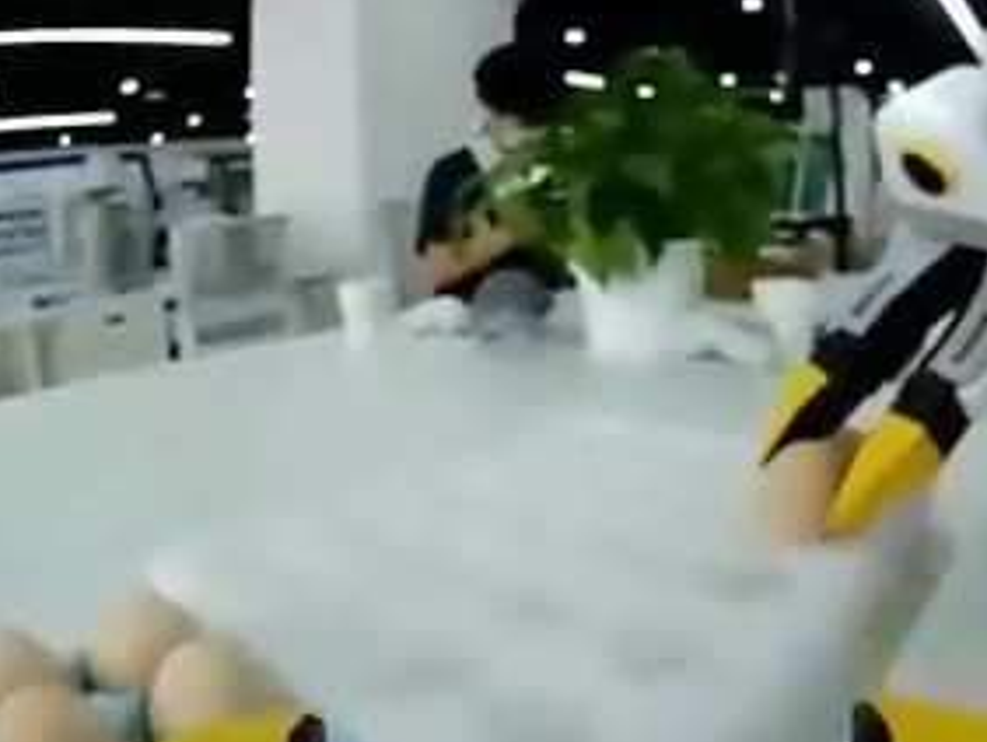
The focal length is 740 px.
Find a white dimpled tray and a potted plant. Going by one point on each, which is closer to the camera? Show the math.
White dimpled tray: pixel (558, 631), depth ≈ 22.9 cm
Potted plant: pixel (659, 176), depth ≈ 69.2 cm
Depths: 22.9 < 69.2
Closer: white dimpled tray
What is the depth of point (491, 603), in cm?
24.8
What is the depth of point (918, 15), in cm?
477.6
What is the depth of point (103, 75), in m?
4.742
